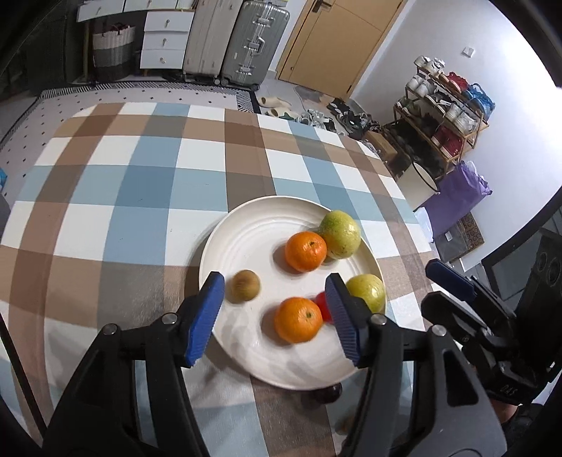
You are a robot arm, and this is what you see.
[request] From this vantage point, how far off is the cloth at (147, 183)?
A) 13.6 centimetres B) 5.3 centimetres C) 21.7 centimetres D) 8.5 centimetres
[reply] C
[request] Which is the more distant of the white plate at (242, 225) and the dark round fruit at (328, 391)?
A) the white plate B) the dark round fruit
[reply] A
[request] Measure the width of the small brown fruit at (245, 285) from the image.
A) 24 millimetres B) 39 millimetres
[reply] A
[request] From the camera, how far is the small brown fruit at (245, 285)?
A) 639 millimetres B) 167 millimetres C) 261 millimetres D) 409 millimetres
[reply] B
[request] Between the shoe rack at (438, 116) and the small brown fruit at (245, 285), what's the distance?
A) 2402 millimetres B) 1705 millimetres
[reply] B
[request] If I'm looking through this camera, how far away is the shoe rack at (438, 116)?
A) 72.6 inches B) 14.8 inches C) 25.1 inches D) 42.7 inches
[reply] D
